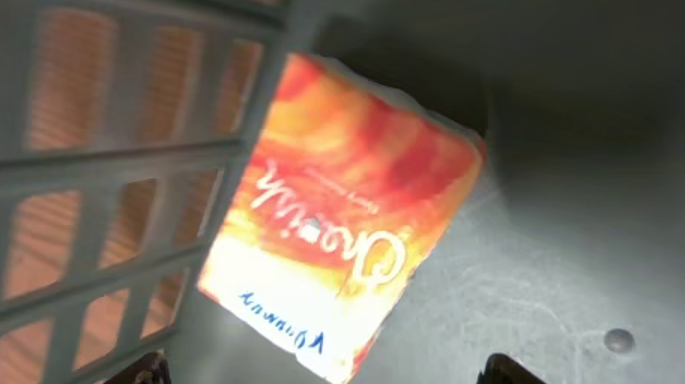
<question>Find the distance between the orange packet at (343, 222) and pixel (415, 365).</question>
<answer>5.7 cm</answer>
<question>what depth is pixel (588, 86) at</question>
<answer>11.9 cm</answer>
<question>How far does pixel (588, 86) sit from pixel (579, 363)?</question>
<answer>7.3 cm</answer>
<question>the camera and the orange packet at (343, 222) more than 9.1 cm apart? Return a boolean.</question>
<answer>true</answer>
